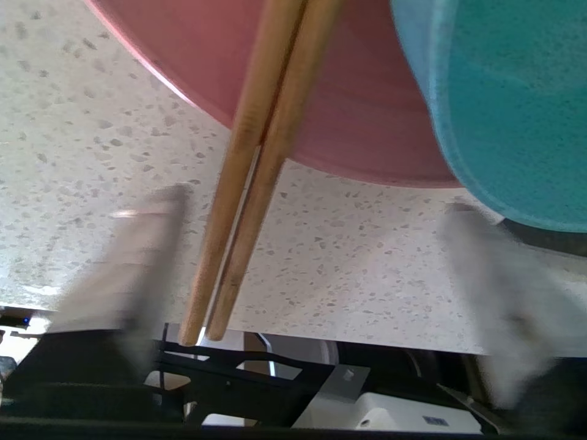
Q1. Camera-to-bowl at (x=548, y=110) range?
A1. 12.4 cm.

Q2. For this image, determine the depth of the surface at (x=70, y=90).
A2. 12.3 cm.

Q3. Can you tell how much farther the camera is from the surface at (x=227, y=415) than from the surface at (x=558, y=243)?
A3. 13.9 cm.

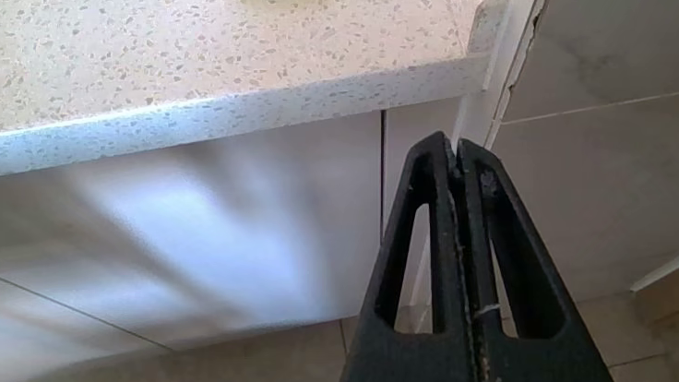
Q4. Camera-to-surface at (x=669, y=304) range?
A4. 102.0 cm.

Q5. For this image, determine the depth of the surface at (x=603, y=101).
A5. 32.7 cm.

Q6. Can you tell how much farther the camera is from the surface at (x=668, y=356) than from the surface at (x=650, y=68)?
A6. 80.6 cm.

